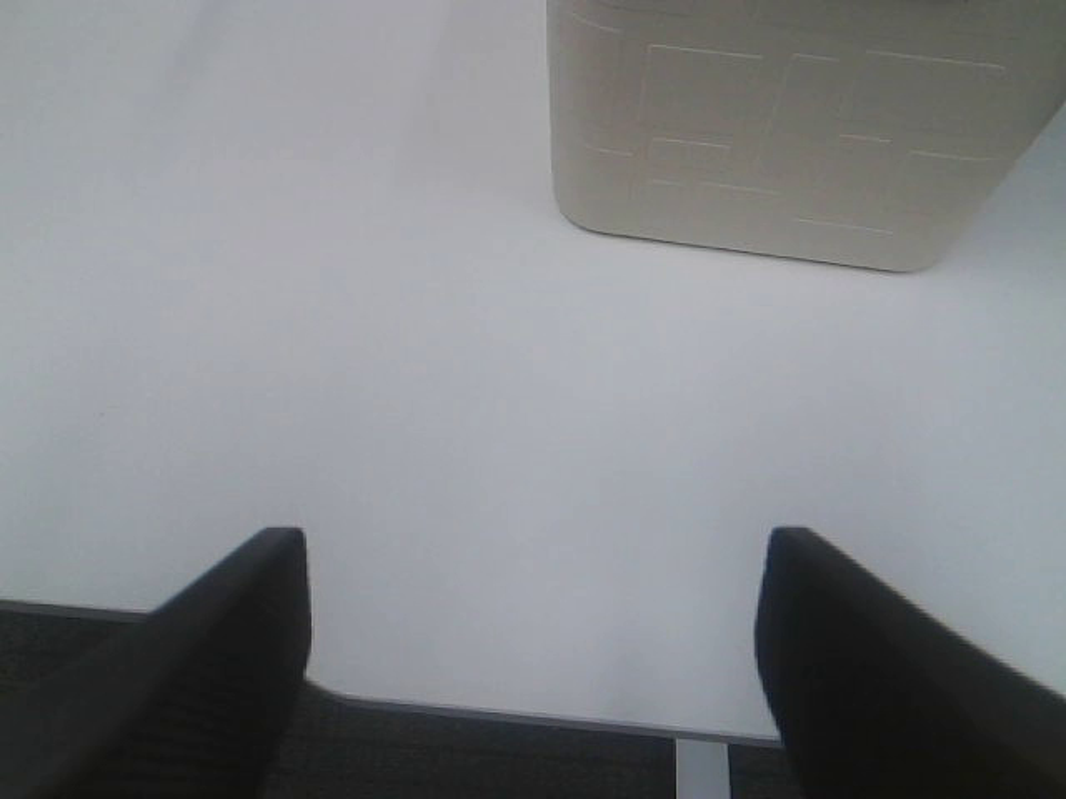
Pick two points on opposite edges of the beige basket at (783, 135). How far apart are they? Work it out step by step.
Physical span ≈ 19.6 cm
Edge pixels: (552, 136), (1038, 136)
Span in pixels = 1038 - 552 = 486 px
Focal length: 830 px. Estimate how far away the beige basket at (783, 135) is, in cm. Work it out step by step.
Depth = focal length * physical span / span in pixels = 830 * 19.6 / 486 = 33.5 cm
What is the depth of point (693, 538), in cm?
33.4
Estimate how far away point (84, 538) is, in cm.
33.0
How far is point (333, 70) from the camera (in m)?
0.498
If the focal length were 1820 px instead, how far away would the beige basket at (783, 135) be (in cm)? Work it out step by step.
Depth = focal length * physical span / span in pixels = 1820 * 19.6 / 486 = 73.4 cm
